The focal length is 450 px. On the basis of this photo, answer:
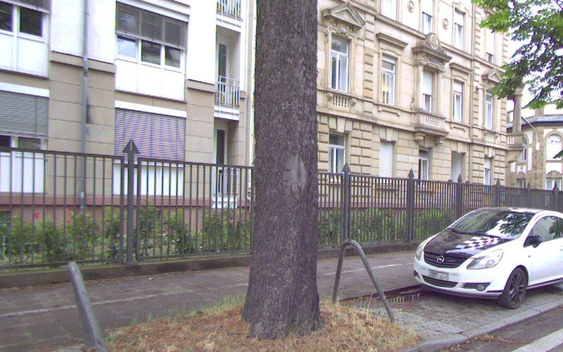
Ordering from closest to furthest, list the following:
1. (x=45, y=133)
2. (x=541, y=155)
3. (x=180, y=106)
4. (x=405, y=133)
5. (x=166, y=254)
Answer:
(x=166, y=254) → (x=45, y=133) → (x=180, y=106) → (x=405, y=133) → (x=541, y=155)

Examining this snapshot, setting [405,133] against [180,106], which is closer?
[180,106]

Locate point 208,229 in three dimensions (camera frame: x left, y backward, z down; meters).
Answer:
(1.40, -8.95, 1.02)

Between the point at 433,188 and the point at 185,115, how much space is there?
13.4 m

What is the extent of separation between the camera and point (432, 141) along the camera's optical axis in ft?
74.1

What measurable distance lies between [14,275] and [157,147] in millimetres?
7847

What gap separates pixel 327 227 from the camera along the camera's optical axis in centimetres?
1096

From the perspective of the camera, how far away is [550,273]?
6837mm

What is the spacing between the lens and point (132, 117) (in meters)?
13.9

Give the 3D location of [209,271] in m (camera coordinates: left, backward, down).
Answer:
(1.29, -8.25, 1.67)

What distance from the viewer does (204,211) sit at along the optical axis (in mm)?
9283

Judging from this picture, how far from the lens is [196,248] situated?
8925 mm

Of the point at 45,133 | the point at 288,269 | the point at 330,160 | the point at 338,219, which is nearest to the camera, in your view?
the point at 288,269

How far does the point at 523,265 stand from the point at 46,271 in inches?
283

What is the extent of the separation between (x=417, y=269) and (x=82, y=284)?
514 centimetres

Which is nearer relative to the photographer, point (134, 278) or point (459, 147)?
point (134, 278)

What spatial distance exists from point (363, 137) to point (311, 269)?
38.0ft

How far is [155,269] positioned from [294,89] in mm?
4913

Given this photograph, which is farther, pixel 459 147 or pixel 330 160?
pixel 459 147

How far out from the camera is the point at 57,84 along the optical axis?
12745 millimetres

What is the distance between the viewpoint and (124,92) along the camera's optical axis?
1371 cm

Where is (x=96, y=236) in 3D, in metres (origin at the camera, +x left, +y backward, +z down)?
(3.18, -8.13, 1.01)

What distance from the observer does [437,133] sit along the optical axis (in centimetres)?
2263
